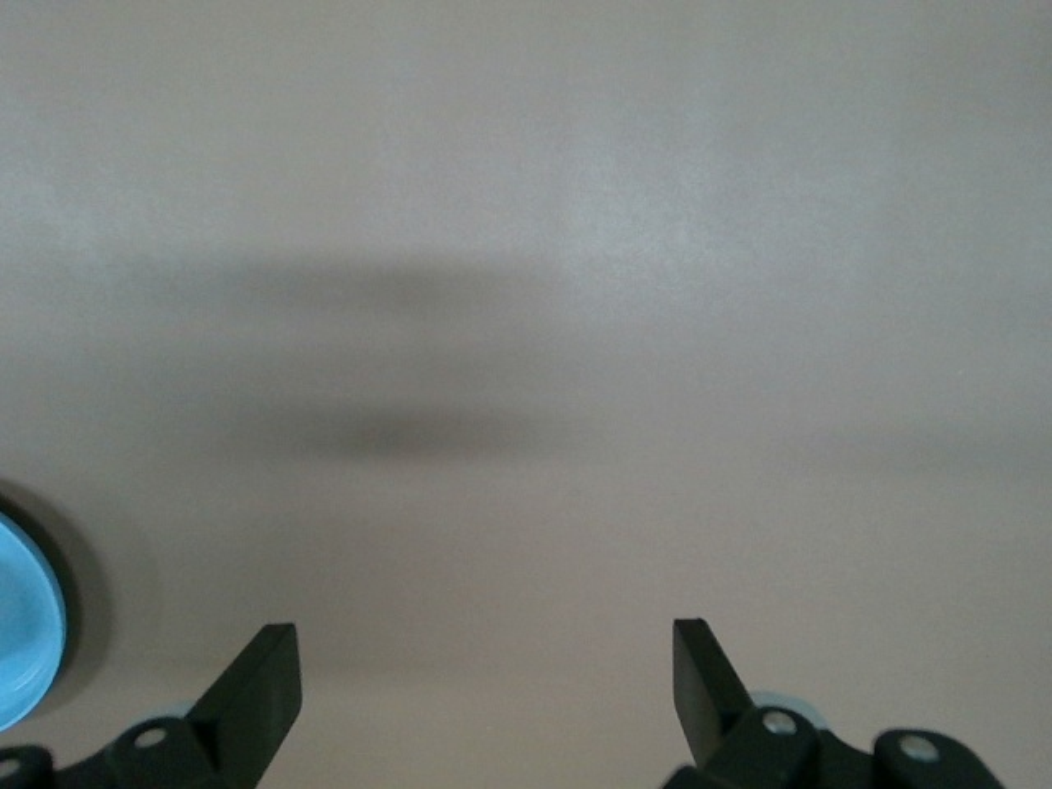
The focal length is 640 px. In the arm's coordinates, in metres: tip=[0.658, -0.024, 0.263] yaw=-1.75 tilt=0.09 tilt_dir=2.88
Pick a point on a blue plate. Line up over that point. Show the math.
Blue plate: at (30, 595)
Spot straight below the gripper: (512, 405)
Gap right in the picture ≈ -0.339 m
Gap up in the picture ≈ -0.130 m
Picture right, in the arm's axes = (cos(yaw), sin(yaw)) = (cos(-1.75), sin(-1.75)) = (-0.178, -0.984)
Picture up, in the arm's axes = (-sin(yaw), cos(yaw)) = (0.984, -0.178)
Move = gap right × picture right + gap up × picture up = -0.339 × (-0.178, -0.984) + (-0.130) × (0.984, -0.178) = (-0.068, 0.357) m
New position = tip + move = (0.658, -0.024) + (-0.068, 0.357) = (0.590, 0.333) m
Distance to move = √((-0.068)² + 0.357²) = 0.363 m
Lined up before moving (within 0.02 m)? 0.363 ≥ 0.02, so no
